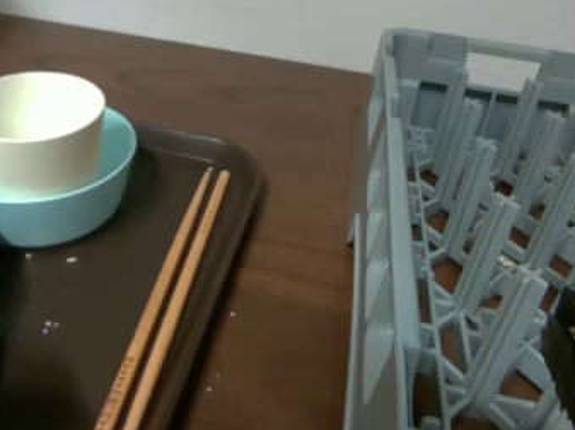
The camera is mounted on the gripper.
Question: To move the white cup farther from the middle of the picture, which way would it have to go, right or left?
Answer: Left.

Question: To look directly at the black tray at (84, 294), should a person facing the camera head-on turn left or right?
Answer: Right.

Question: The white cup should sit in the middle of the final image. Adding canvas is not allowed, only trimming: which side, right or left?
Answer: Right.

